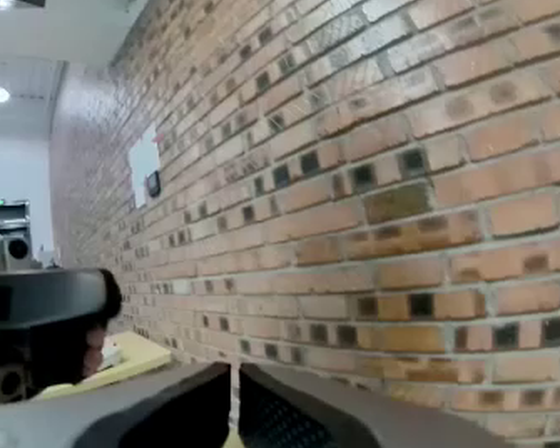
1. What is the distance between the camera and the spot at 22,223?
Looks like 3583 millimetres.
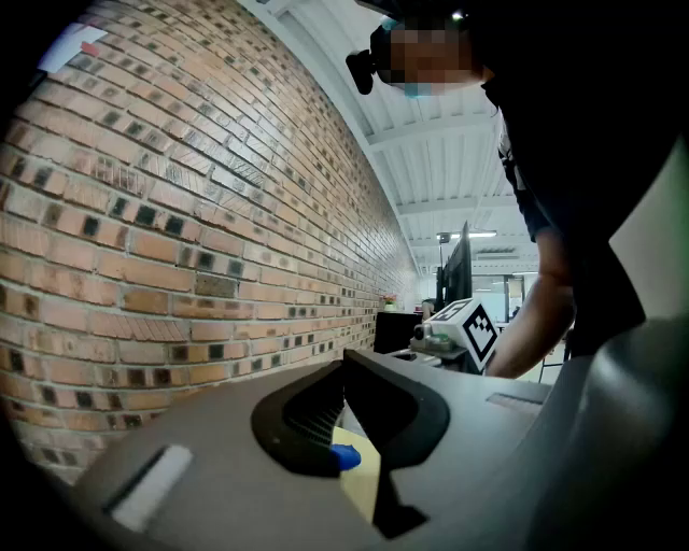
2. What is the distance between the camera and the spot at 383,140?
Looks like 1521 millimetres.
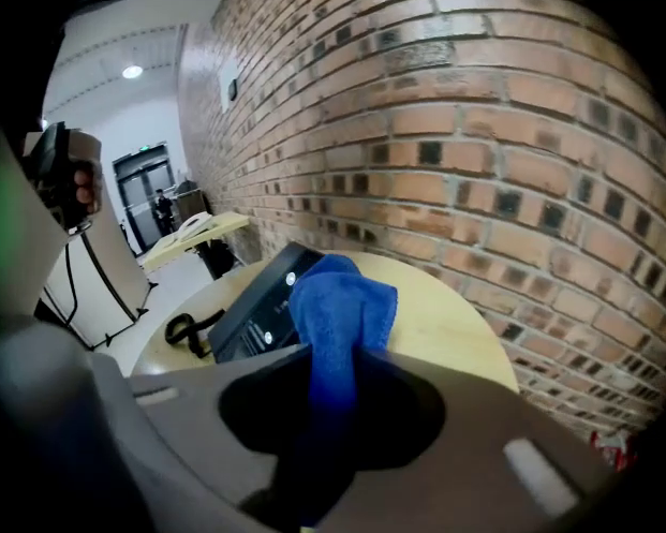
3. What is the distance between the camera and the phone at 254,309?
Looks like 186 millimetres.
